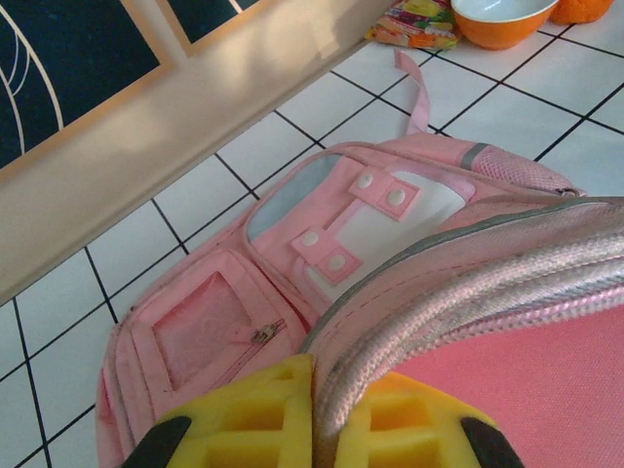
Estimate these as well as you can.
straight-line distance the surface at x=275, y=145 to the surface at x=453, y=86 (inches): 9.0
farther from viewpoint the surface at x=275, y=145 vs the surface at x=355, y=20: surface at x=355, y=20
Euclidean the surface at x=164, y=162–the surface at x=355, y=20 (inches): 13.5
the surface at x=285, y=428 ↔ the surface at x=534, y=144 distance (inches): 16.4
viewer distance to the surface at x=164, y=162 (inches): 20.1
